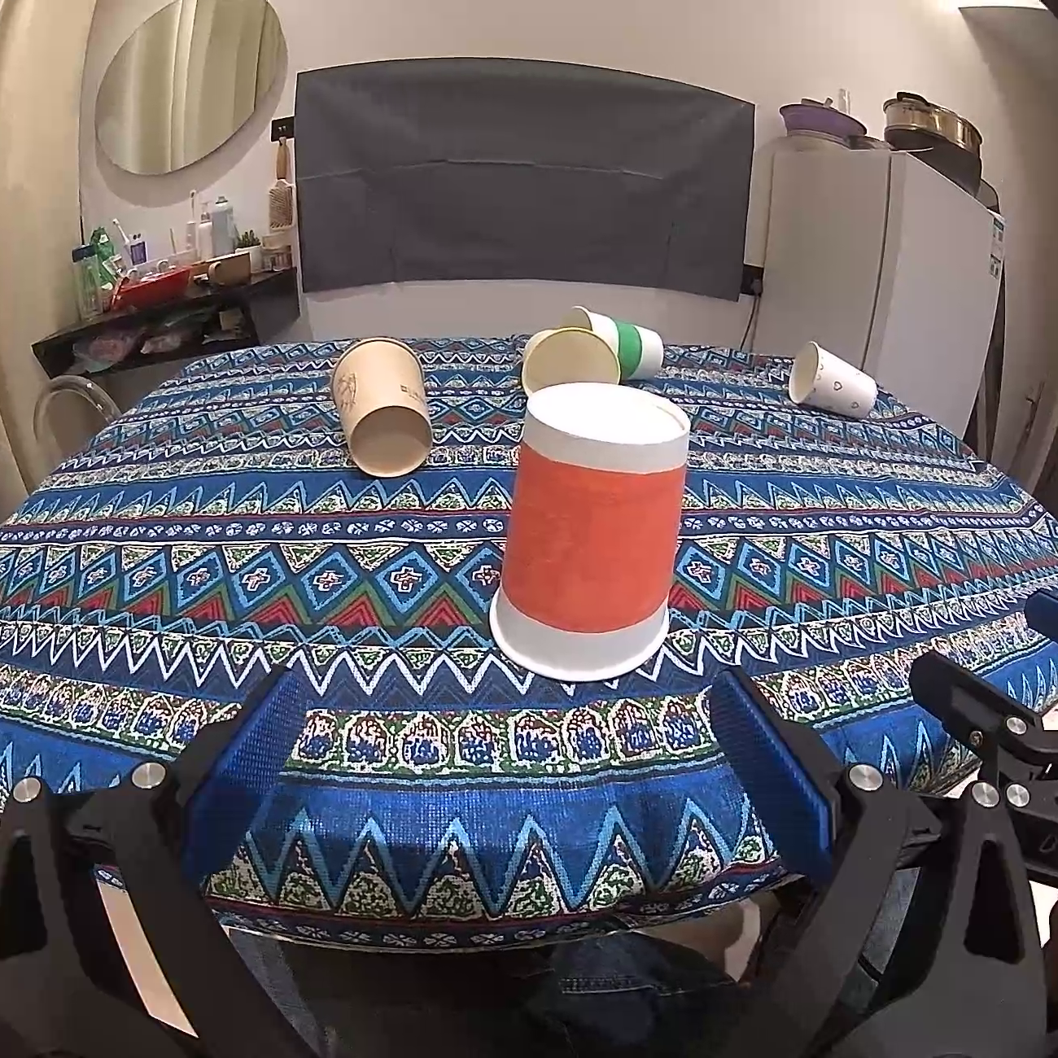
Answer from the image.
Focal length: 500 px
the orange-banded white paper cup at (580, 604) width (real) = 58 mm.
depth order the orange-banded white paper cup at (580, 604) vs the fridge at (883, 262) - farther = The fridge.
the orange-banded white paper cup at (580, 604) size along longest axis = 107 mm.
